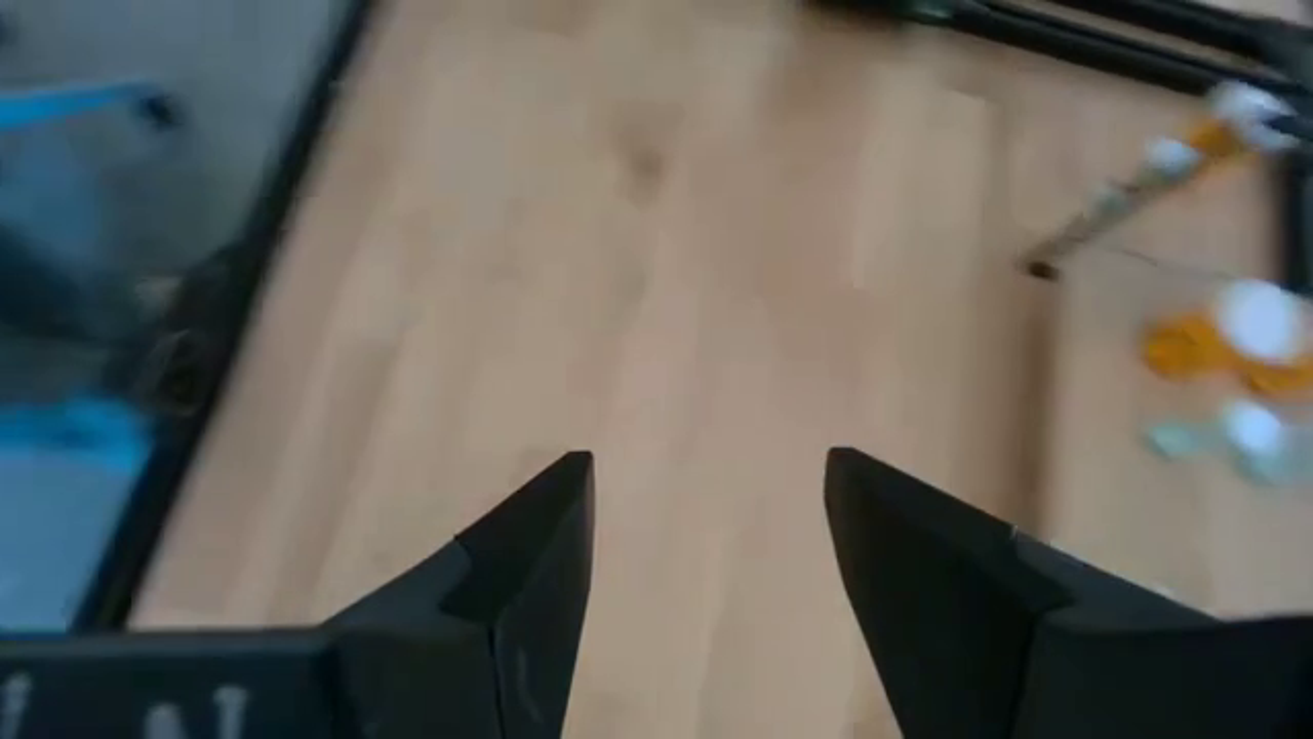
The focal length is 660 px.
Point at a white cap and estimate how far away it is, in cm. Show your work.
Location: (1256, 310)
Endpoints: (1259, 282), (1259, 360)
Span in pixels = 360 − 282 = 78 px
True span ≈ 4.6 cm
Distance from the camera = focal length × true span ÷ span in pixels = 660 × 4.6 ÷ 78 = 38.9 cm
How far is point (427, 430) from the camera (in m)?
0.418
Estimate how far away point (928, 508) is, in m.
0.081
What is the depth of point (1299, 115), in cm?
52.1
